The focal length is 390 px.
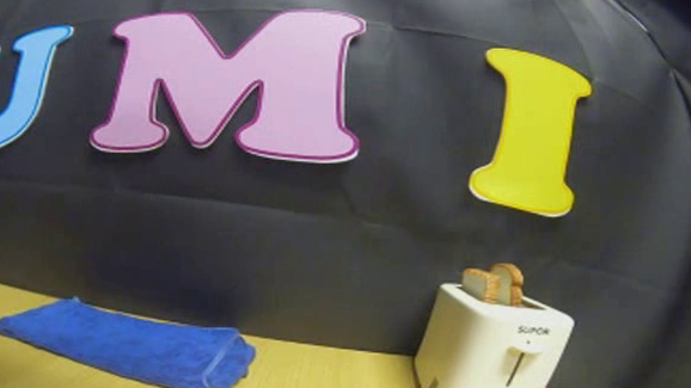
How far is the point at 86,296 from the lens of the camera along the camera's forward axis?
0.535m

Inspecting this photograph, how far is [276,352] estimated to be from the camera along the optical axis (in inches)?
19.61

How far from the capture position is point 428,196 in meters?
0.527

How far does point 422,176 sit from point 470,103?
14.8cm

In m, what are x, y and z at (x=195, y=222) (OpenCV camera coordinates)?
(-0.218, 0.044, 0.523)

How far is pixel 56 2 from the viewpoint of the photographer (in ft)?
1.699

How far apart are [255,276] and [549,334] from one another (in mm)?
407

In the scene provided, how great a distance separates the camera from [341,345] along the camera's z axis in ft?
1.806

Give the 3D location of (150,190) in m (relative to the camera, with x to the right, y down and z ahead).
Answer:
(-0.287, -0.015, 0.515)

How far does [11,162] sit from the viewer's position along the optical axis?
495 mm

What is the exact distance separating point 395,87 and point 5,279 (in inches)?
32.82

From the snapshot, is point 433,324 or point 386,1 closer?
point 433,324

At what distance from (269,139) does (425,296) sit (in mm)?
338

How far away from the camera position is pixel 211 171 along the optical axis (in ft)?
1.699

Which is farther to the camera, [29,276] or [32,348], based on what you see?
[29,276]

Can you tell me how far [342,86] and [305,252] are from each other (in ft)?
0.898

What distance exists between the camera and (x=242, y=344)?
1.601ft

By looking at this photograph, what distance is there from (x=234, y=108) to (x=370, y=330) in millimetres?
421

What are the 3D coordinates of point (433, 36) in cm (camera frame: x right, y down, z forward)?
(15.0, -27.8, 53.7)

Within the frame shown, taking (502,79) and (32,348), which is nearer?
(32,348)

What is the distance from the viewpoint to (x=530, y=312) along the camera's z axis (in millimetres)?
337
